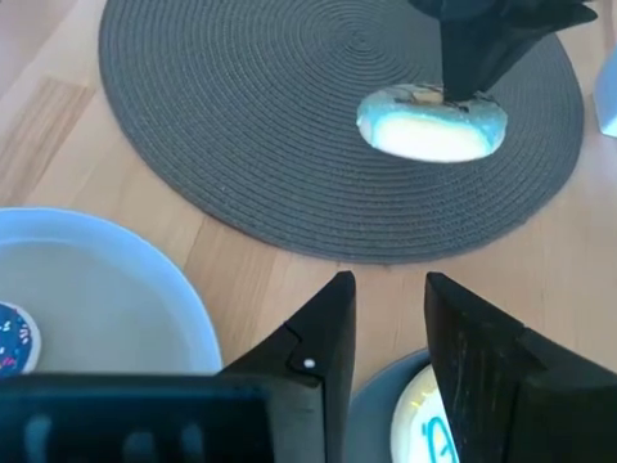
### Check whether the distance from the camera to pixel (537,68) exceeds 50 cm.
no

### Checking: how far is pixel (199,126) from pixel (462,279)? I need it in centimetres.
Pixel (199,126) and pixel (462,279) sit about 19.0 cm from each other.

### What is the distance between the camera and pixel (462,279)? I need it in centimetres.
The distance between the lens and pixel (462,279) is 24.6 cm.

### Measure the straight-line distance from pixel (537,68) to pixel (433,94). I need it in centimetres.
The straight-line distance between pixel (537,68) and pixel (433,94) is 19.2 cm.

### Range to pixel (507,188)? I need it in centimetres.
The photo places pixel (507,188) at a depth of 28.0 cm.

### What's the z-distance of pixel (459,270) from the camera? I need it in centimetres.
Pixel (459,270) is at a depth of 24.9 cm.

### Is pixel (572,75) nearer the camera than pixel (199,126), or is it the reverse?
Of pixel (199,126) and pixel (572,75), the one nearer the lens is pixel (199,126).

